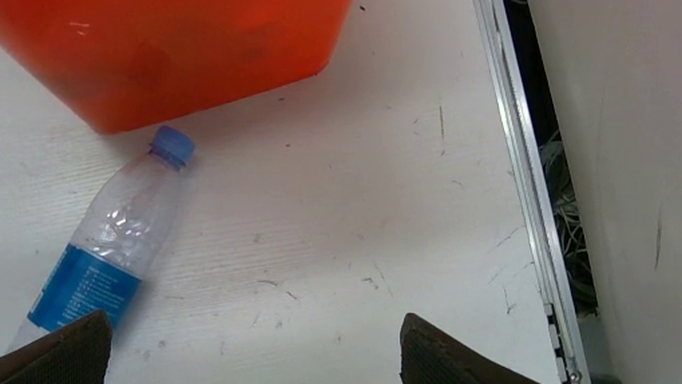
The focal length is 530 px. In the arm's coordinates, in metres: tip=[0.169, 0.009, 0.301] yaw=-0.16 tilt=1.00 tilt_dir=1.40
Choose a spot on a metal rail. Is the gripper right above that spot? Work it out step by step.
Metal rail: at (530, 166)
Going straight down, the gripper lands at: (261, 325)
Error right in the image ≈ 0.247 m
Error up in the image ≈ 0.148 m
Image right, in the arm's axes = (cos(yaw), sin(yaw)) = (cos(-0.16), sin(-0.16)) = (0.987, -0.159)
Image up, in the arm's axes = (-sin(yaw), cos(yaw)) = (0.159, 0.987)
Move = error right × image right + error up × image up = 0.247 × (0.987, -0.159) + 0.148 × (0.159, 0.987) = (0.267, 0.107) m
Target = tip + move = (0.169, 0.009) + (0.267, 0.107) = (0.436, 0.116) m
Distance to move = √(0.267² + 0.107²) = 0.288 m
Lined up (within 0.02 m)? 0.288 ≥ 0.02, so no
